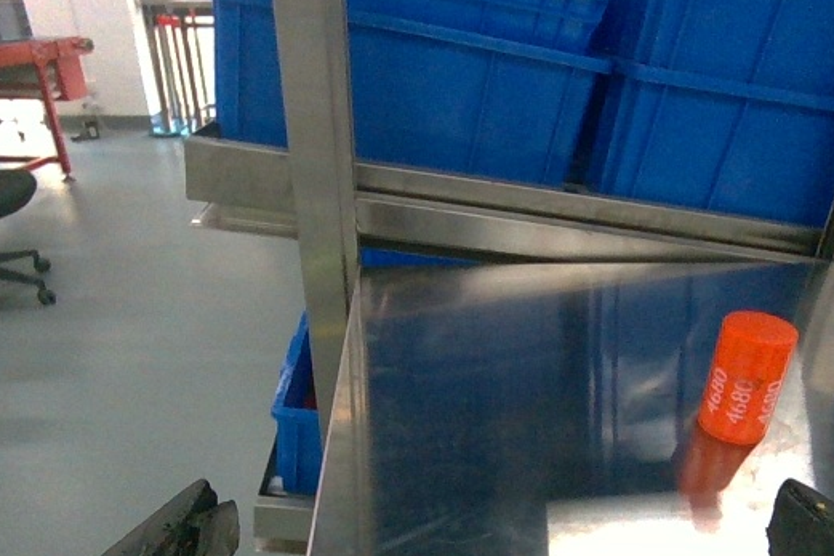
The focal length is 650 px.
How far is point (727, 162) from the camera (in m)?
0.78
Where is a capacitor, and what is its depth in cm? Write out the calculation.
Position in the image: (748, 377)
Opposite edges: (726, 442), (765, 313)
Apparent size = √((765 - 726)² + (442 - 313)²) = 135 px
Physical size ≈ 9.4 cm
Distance from the camera = focal length · physical size / apparent size = 650 · 9.4 / 135 = 45.3 cm
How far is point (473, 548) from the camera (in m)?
0.37
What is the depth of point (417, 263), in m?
0.77
